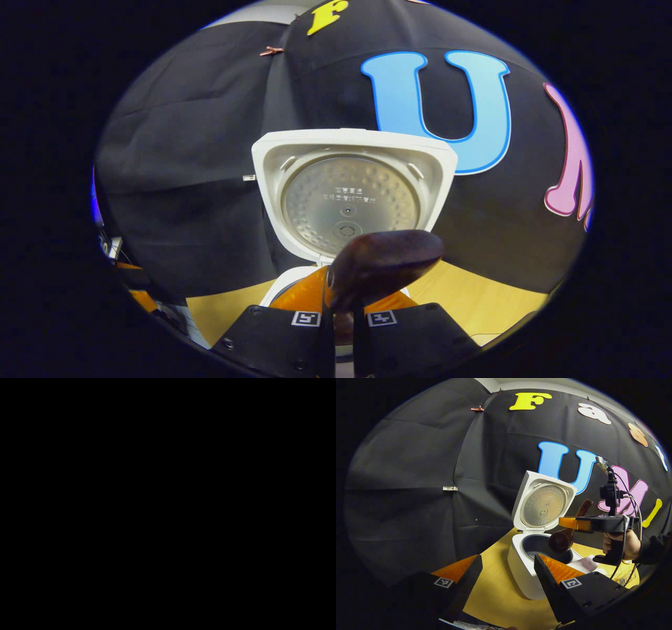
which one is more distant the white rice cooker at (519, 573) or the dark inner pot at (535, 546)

The dark inner pot.

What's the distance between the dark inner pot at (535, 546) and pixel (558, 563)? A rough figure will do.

35 cm.

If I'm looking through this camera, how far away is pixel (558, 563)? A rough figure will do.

10 cm.

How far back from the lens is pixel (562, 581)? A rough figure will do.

6 cm.

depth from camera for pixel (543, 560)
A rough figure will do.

12 cm.

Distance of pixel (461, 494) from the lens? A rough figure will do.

70 cm.

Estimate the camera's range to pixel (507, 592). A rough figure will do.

25 cm.

